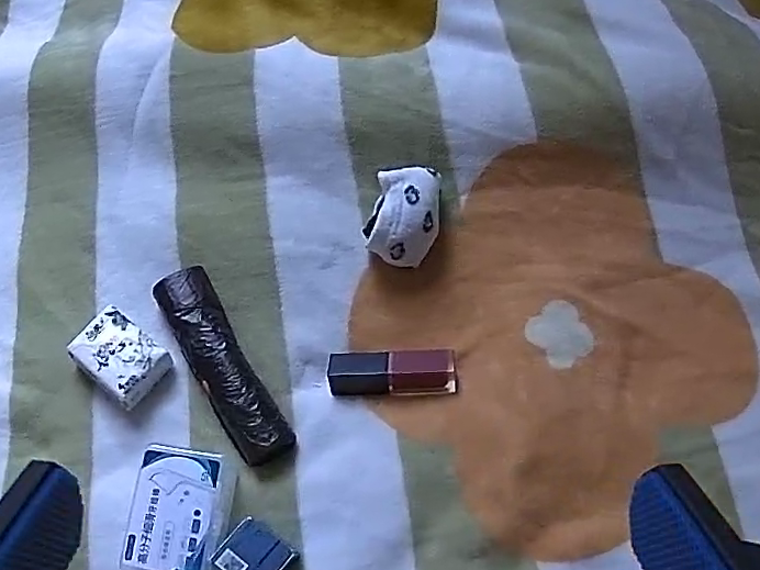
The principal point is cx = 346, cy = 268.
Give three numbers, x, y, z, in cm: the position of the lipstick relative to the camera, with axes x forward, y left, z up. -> (43.8, -3.0, -6.4)
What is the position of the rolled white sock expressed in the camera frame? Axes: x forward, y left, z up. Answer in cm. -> (45.7, -3.8, 4.2)
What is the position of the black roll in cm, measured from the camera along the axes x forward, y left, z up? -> (44.2, 8.4, -7.1)
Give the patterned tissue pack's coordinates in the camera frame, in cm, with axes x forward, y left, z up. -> (44.7, 15.8, -5.8)
